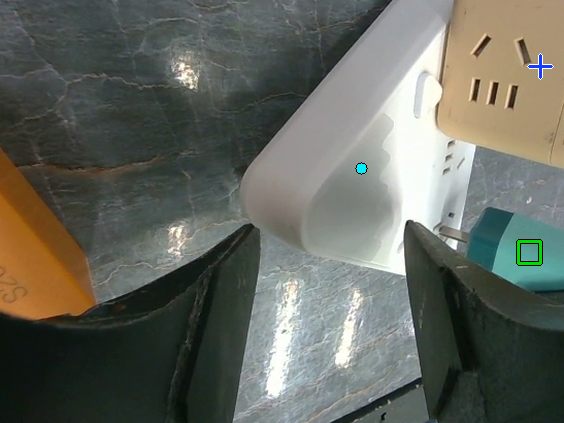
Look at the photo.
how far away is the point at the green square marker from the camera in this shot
Roughly 15.8 cm from the viewpoint.
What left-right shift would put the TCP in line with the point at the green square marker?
7.8 cm to the right.
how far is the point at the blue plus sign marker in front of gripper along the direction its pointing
2.1 cm in the pointing direction.
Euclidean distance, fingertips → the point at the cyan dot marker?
Estimated at 3.1 cm.
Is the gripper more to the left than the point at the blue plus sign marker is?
Yes.
